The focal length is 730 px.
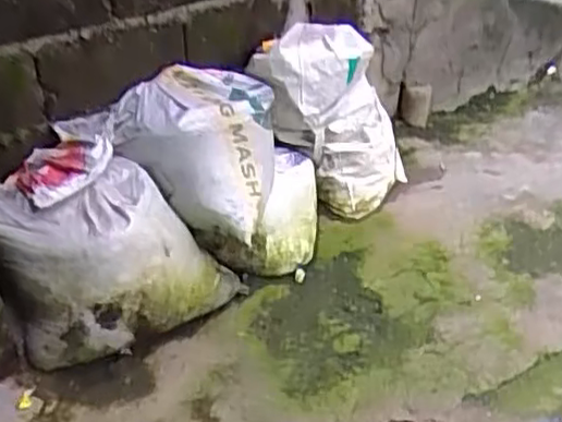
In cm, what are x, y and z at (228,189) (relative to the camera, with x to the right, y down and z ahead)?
(-11.9, -4.9, 167.9)

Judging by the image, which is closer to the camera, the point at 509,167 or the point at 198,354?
the point at 198,354

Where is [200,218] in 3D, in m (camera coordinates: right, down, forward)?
(-0.184, 0.018, 1.717)

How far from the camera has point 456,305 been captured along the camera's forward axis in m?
1.845

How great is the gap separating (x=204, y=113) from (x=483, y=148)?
1.243 metres

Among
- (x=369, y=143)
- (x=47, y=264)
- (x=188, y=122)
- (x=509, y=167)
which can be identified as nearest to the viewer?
(x=47, y=264)

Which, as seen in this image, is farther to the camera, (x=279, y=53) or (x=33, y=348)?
(x=279, y=53)

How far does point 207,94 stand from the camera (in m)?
1.753

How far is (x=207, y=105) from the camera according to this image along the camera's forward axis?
1724mm

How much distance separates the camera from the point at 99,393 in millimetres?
1615

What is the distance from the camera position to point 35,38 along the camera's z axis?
1666 mm

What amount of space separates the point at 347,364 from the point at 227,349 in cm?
28.1

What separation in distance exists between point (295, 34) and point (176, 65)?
302 millimetres

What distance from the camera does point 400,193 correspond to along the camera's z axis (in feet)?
7.258

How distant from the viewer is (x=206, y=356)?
67.03 inches

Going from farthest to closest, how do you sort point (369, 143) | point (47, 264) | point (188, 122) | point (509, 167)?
point (509, 167)
point (369, 143)
point (188, 122)
point (47, 264)

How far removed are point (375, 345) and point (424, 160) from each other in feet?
2.812

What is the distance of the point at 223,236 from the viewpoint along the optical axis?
1.725 meters

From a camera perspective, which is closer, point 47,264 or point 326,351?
point 47,264

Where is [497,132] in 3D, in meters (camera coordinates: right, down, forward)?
(0.800, -0.291, 2.669)

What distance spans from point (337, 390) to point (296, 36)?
848 mm

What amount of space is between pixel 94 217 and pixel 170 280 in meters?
0.211

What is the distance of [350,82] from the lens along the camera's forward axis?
1.982m
